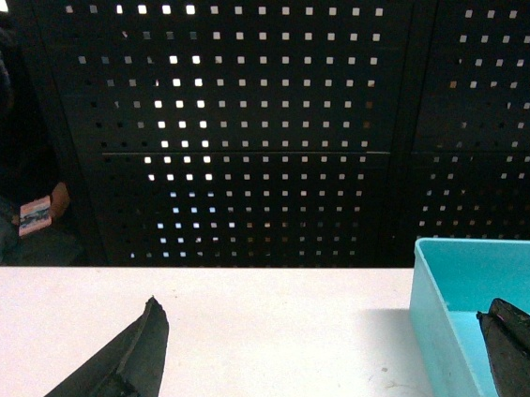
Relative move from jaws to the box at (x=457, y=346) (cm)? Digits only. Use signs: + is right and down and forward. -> 11.9, 15.6, 13.5
